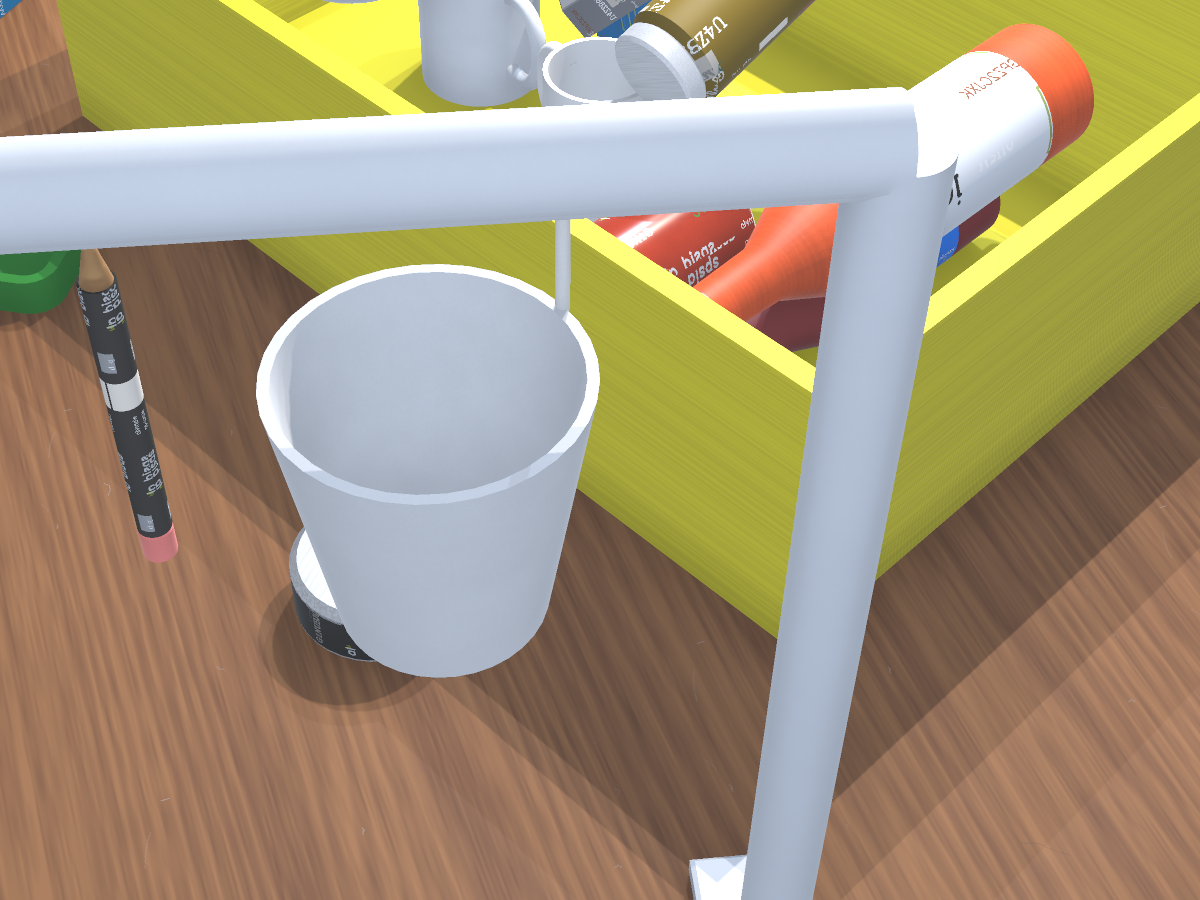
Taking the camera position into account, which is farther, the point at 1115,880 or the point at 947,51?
the point at 947,51

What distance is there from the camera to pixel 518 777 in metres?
0.85

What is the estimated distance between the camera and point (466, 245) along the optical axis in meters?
0.93

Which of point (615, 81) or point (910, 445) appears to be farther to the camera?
point (615, 81)

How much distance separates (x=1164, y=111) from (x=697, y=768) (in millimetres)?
485

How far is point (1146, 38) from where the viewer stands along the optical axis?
104.4 cm

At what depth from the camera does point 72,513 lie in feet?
3.14

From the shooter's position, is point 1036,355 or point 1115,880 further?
point 1036,355

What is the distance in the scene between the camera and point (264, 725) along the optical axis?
868 millimetres

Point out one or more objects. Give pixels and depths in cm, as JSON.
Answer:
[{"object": "pen", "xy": [126, 405], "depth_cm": 45.8}, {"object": "cup", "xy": [433, 424], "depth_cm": 49.4}]

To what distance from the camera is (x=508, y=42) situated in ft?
3.83

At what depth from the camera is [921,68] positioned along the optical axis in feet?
3.87

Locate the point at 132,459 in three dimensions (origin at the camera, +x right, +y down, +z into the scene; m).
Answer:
(-0.119, 0.002, 0.472)

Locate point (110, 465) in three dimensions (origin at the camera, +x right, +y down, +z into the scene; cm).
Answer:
(-25.9, 0.8, 98.0)

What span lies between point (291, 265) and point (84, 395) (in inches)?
5.70

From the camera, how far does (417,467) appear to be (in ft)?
1.65

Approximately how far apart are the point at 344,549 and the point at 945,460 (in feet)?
1.74

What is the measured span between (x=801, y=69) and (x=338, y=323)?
0.82 meters
